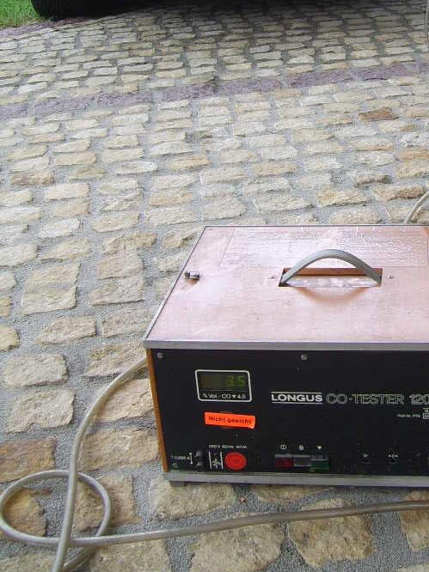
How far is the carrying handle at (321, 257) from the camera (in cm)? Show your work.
Edges: (281, 273), (381, 271)
Real size: about 12.2 cm
Size in the image = sqrt((381 - 281)^2 + (273 - 271)^2) = 100 px
Focal length: about 970 px
Distance = focal length * real size / size in the image = 970 * 12.2 / 100 = 118.3 cm
